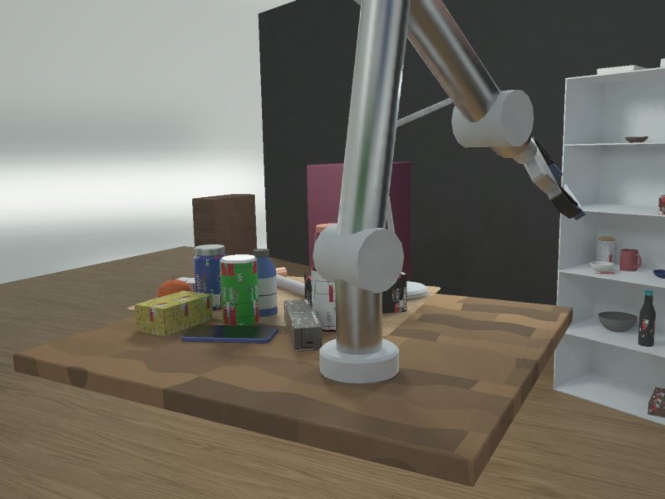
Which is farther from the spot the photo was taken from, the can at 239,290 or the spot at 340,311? The can at 239,290
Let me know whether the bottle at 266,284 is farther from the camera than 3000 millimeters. Nope
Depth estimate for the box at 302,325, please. 959 millimeters
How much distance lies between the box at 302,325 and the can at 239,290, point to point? 168 millimeters
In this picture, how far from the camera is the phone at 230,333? 1024 millimeters
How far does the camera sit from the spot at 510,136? 916 millimeters
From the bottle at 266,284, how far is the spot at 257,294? 54 millimeters
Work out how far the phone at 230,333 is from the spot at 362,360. 303 millimeters
